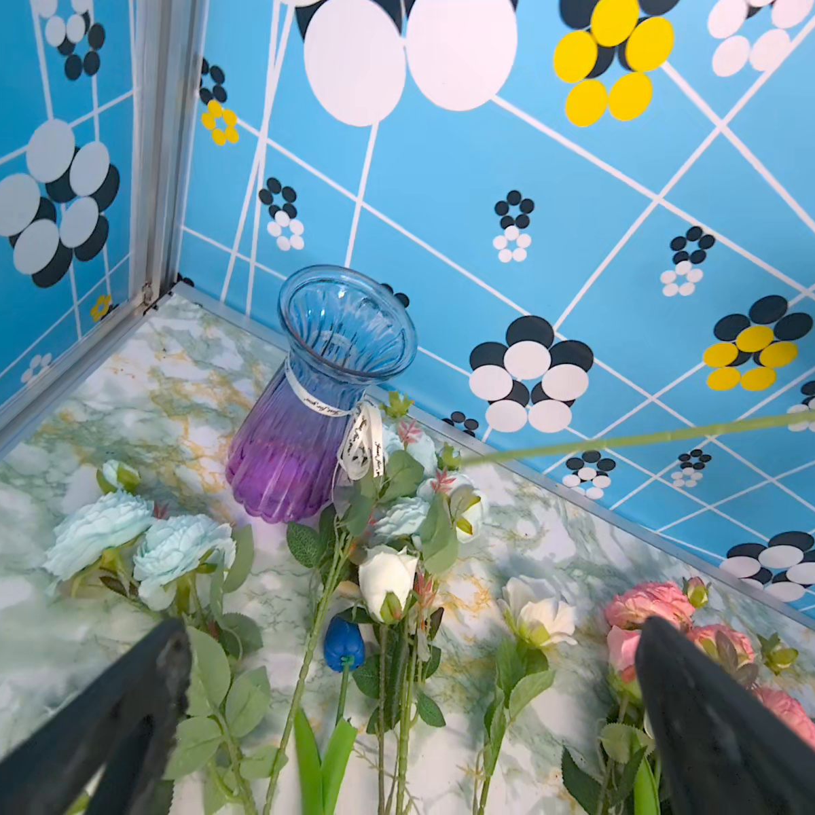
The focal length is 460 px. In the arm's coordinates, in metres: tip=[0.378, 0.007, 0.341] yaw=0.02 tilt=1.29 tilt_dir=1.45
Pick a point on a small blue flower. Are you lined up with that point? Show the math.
Small blue flower: pixel (343, 643)
Where the gripper would land, going straight down: (187, 801)
Gap right in the image ≈ 0.089 m
Gap up in the image ≈ 0.093 m
Image right, in the arm's axes = (cos(yaw), sin(yaw)) = (cos(0.02), sin(0.02)) = (1.000, 0.020)
Image up, in the arm's axes = (-sin(yaw), cos(yaw)) = (-0.020, 1.000)
Move = gap right × image right + gap up × image up = 0.089 × (1.000, 0.020) + 0.093 × (-0.020, 1.000) = (0.087, 0.095) m
Goal = tip + move = (0.378, 0.007) + (0.087, 0.095) = (0.465, 0.102) m
Length of the move = √(0.087² + 0.095²) = 0.129 m
Lined up (within 0.02 m)? 0.129 ≥ 0.02, so no
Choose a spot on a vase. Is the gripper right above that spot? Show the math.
Vase: pixel (298, 403)
Where the gripper would land, going straight down: (187, 801)
Gap right in the image ≈ -0.006 m (measured in the arm's xy plane; from this camera angle, the point appears right of the landing spot)
Gap up in the image ≈ 0.200 m
Image right, in the arm's axes = (cos(yaw), sin(yaw)) = (cos(0.02), sin(0.02)) = (1.000, 0.020)
Image up, in the arm's axes = (-sin(yaw), cos(yaw)) = (-0.020, 1.000)
Move = gap right × image right + gap up × image up = -0.006 × (1.000, 0.020) + 0.200 × (-0.020, 1.000) = (-0.010, 0.200) m
Goal = tip + move = (0.378, 0.007) + (-0.010, 0.200) = (0.368, 0.207) m
Length of the move = √((-0.010)² + 0.200²) = 0.200 m
Lined up (within 0.02 m)? 0.200 ≥ 0.02, so no
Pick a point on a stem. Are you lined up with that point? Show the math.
Stem: pixel (339, 553)
Where the gripper would land, going straight down: (187, 801)
Gap right in the image ≈ 0.073 m
Gap up in the image ≈ 0.157 m
Image right, in the arm's axes = (cos(yaw), sin(yaw)) = (cos(0.02), sin(0.02)) = (1.000, 0.020)
Image up, in the arm's axes = (-sin(yaw), cos(yaw)) = (-0.020, 1.000)
Move = gap right × image right + gap up × image up = 0.073 × (1.000, 0.020) + 0.157 × (-0.020, 1.000) = (0.070, 0.158) m
Goal = tip + move = (0.378, 0.007) + (0.070, 0.158) = (0.448, 0.165) m
Length of the move = √(0.070² + 0.158²) = 0.173 m
Lined up (within 0.02 m)? 0.173 ≥ 0.02, so no
